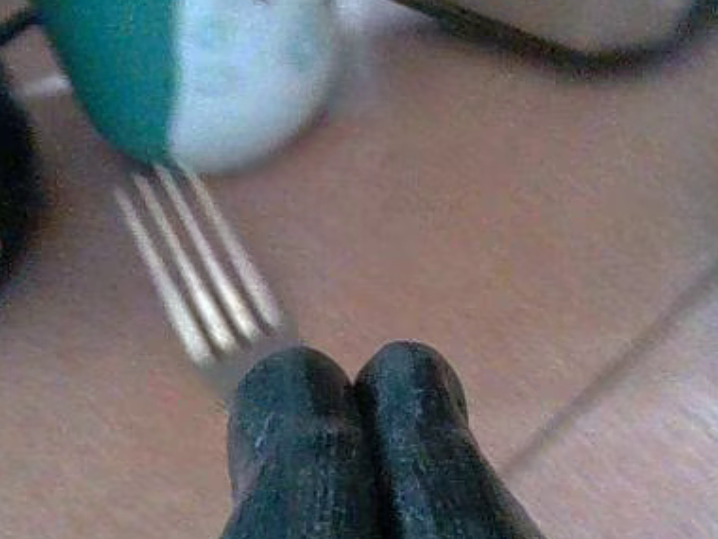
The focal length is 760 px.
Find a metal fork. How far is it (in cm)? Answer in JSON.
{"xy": [225, 314], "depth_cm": 18.3}
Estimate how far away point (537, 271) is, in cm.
17.4
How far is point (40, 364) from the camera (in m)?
0.185
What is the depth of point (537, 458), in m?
0.146
